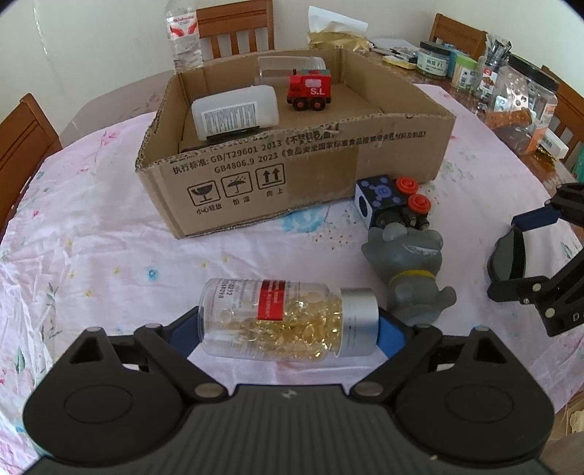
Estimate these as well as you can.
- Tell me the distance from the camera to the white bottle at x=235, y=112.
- 23.5 centimetres.
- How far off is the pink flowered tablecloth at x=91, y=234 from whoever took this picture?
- 21.7 centimetres.
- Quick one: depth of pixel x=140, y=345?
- 7.9 centimetres.
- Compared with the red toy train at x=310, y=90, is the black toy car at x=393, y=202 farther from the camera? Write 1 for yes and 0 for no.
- 0
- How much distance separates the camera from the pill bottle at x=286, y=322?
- 12.3 centimetres.
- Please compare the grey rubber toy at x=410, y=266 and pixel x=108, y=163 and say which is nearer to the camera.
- The grey rubber toy at x=410, y=266.
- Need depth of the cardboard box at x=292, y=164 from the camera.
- 18.2 centimetres.
